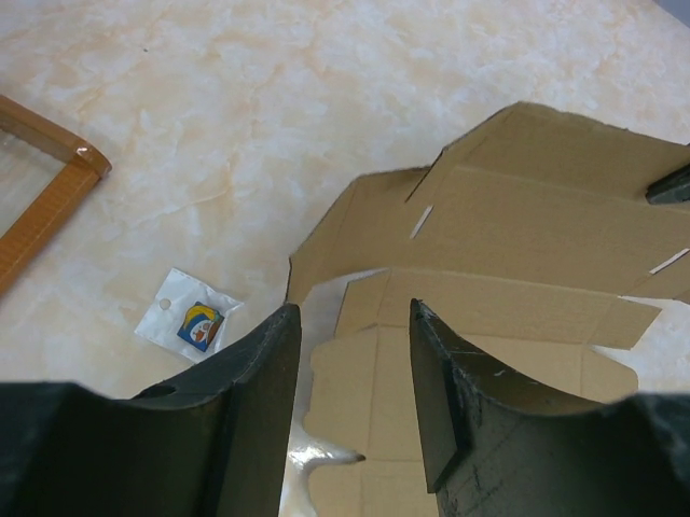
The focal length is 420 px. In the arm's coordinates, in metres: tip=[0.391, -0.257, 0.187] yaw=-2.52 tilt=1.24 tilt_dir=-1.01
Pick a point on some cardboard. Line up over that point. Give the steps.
Cardboard: at (523, 236)
Where the gripper would land: (315, 363)
Gap right in the picture ≈ 0.110 m
Gap up in the picture ≈ 0.063 m
Picture right, in the arm's axes = (cos(yaw), sin(yaw)) = (cos(-2.52), sin(-2.52)) = (-0.813, -0.582)
Picture up, in the arm's axes = (-sin(yaw), cos(yaw)) = (0.582, -0.813)
Move = gap right × picture right + gap up × picture up = 0.110 × (-0.813, -0.582) + 0.063 × (0.582, -0.813) = (-0.053, -0.115) m
New position = tip + move = (0.391, -0.257) + (-0.053, -0.115) = (0.338, -0.372) m
Length of the move = √((-0.053)² + (-0.115)²) = 0.127 m
Lined up before the move (within 0.02 m)? 0.127 ≥ 0.02, so no
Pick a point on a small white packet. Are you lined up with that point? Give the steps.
Small white packet: at (185, 320)
Where the gripper would land: (315, 363)
Gap right in the picture ≈ -0.090 m
Gap up in the picture ≈ 0.026 m
Picture right, in the arm's axes = (cos(yaw), sin(yaw)) = (cos(-2.52), sin(-2.52)) = (-0.813, -0.582)
Picture up, in the arm's axes = (-sin(yaw), cos(yaw)) = (0.582, -0.813)
Move = gap right × picture right + gap up × picture up = -0.090 × (-0.813, -0.582) + 0.026 × (0.582, -0.813) = (0.088, 0.031) m
New position = tip + move = (0.391, -0.257) + (0.088, 0.031) = (0.479, -0.226) m
Length of the move = √(0.088² + 0.031²) = 0.093 m
Lined up (within 0.02 m)? 0.093 ≥ 0.02, so no
